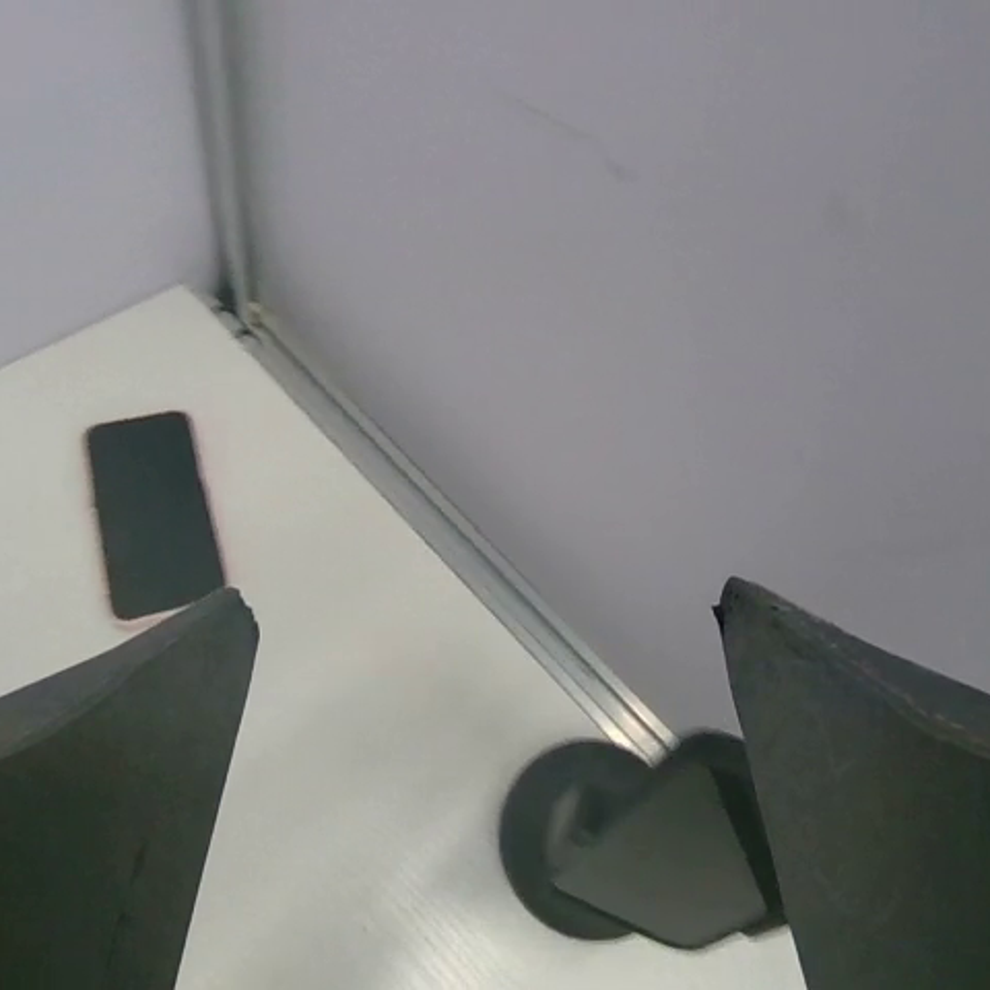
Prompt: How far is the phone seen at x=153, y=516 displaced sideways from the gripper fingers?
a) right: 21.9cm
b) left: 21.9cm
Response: b)

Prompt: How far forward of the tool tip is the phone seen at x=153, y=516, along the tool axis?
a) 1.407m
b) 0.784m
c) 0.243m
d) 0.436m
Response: c)

